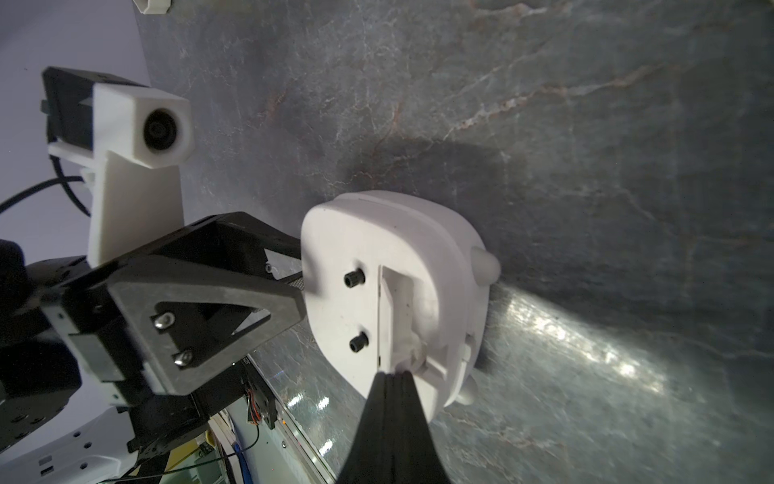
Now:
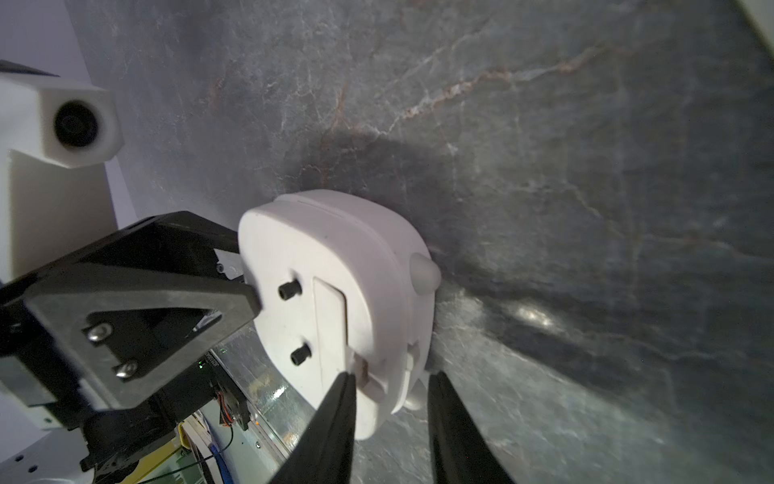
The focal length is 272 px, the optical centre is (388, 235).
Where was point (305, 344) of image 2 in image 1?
[362, 332]
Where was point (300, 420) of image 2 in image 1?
[331, 419]
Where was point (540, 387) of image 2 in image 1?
[588, 386]
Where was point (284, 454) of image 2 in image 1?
[312, 454]
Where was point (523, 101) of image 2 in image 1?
[577, 113]
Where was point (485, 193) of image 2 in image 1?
[537, 197]
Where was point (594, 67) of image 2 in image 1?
[648, 82]
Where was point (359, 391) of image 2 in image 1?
[418, 378]
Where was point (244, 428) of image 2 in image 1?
[271, 427]
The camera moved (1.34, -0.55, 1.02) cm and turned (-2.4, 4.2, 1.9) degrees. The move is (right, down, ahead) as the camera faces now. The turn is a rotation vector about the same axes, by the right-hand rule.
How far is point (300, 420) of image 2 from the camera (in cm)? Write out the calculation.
In image 1: (331, 419)
Lens distortion: small, but non-square pixels can throw off triangulation
Depth by eye ≈ 26.6 cm
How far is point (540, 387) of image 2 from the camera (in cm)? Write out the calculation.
In image 1: (588, 386)
Lens distortion: small, but non-square pixels can throw off triangulation
Depth by eye ≈ 9.8 cm
